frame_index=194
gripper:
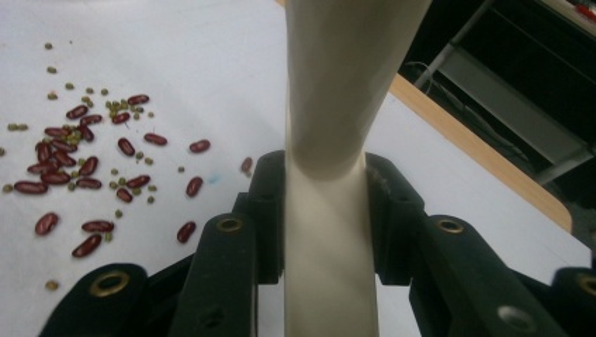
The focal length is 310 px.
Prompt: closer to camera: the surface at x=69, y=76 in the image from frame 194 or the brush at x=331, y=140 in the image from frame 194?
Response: brush at x=331, y=140 in the image from frame 194

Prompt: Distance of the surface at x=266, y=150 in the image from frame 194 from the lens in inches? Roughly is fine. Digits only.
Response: 11

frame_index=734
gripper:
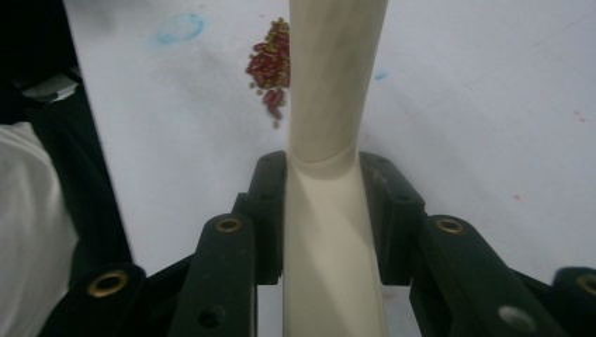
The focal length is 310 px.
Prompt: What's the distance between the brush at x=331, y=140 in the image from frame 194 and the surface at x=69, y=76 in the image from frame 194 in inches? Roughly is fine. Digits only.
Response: 10

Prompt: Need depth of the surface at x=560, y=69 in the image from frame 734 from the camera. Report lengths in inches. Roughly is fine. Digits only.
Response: 9

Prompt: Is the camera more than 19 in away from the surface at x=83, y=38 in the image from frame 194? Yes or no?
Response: no

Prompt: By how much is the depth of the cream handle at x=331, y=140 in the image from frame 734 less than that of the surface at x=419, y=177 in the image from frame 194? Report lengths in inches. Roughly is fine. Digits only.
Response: 9

